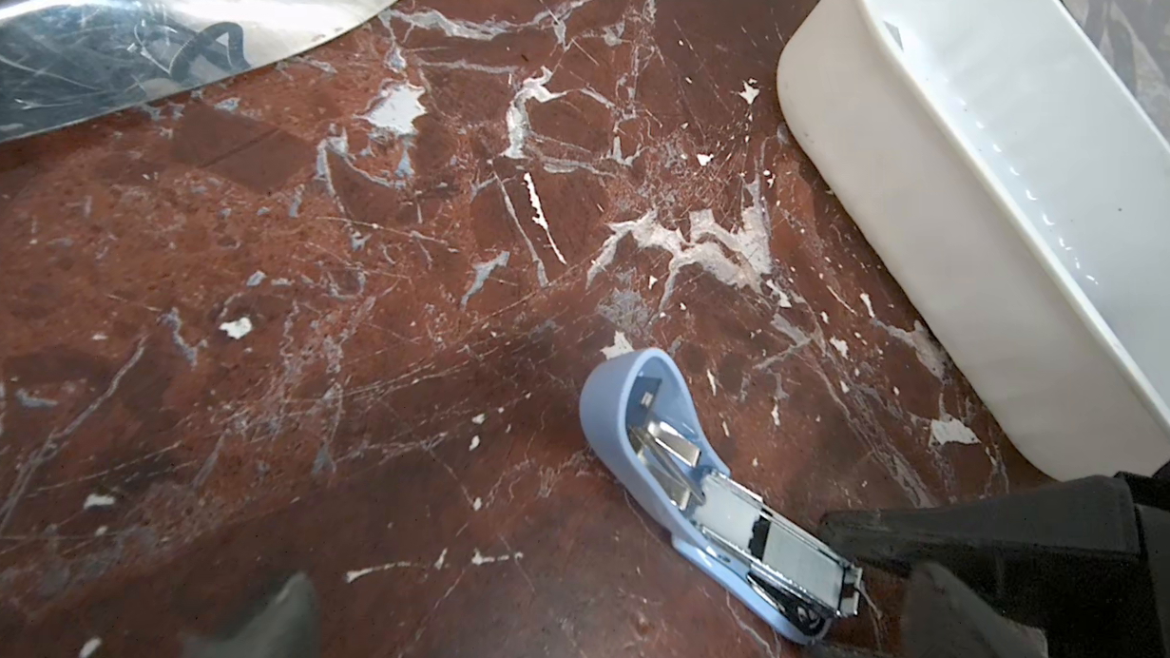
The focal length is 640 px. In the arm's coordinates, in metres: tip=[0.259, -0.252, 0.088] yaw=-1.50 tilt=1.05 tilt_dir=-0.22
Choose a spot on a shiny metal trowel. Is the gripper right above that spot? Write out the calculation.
Shiny metal trowel: pixel (44, 17)
Spot straight below the gripper: (457, 617)
Gap right in the picture ≈ -0.115 m
Gap up in the picture ≈ 0.113 m
Picture right, in the arm's axes = (cos(yaw), sin(yaw)) = (cos(-1.50), sin(-1.50)) = (0.071, -0.997)
Picture up, in the arm's axes = (-sin(yaw), cos(yaw)) = (0.997, 0.071)
Move = gap right × picture right + gap up × picture up = -0.115 × (0.071, -0.997) + 0.113 × (0.997, 0.071) = (0.104, 0.123) m
Goal = tip + move = (0.259, -0.252) + (0.104, 0.123) = (0.363, -0.129) m
Length of the move = √(0.104² + 0.123²) = 0.161 m
Lined up (within 0.02 m)? 0.161 ≥ 0.02, so no
